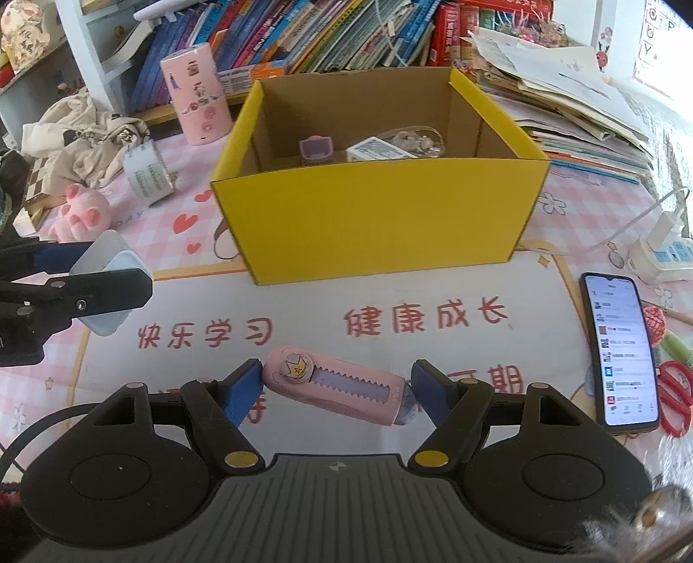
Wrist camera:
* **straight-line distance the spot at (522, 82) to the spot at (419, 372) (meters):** 0.389
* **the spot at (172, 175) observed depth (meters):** 0.420
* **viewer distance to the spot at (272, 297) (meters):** 0.280
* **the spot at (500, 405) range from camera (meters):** 0.079
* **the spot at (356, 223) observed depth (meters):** 0.229
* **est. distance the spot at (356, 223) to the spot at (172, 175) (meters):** 0.345
